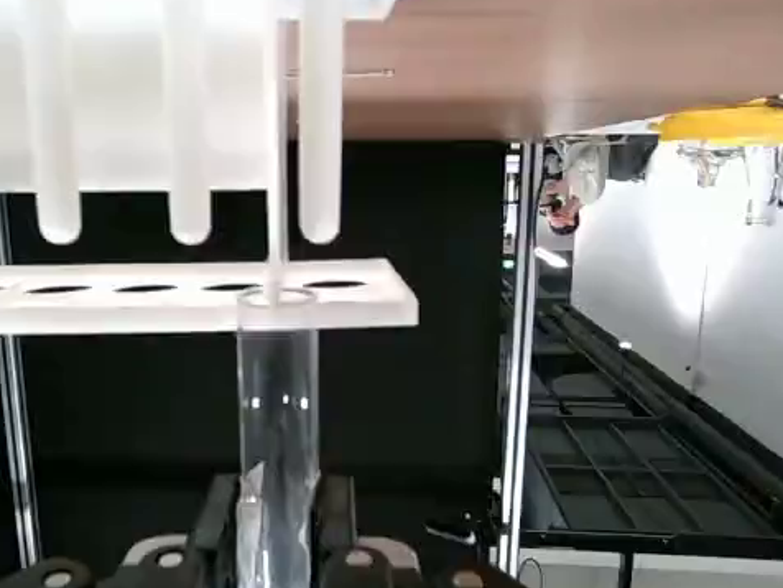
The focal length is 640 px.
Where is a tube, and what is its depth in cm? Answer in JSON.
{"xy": [277, 358], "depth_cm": 14.0}
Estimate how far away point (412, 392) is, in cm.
142.5
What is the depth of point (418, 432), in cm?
143.9
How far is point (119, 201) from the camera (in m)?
1.393
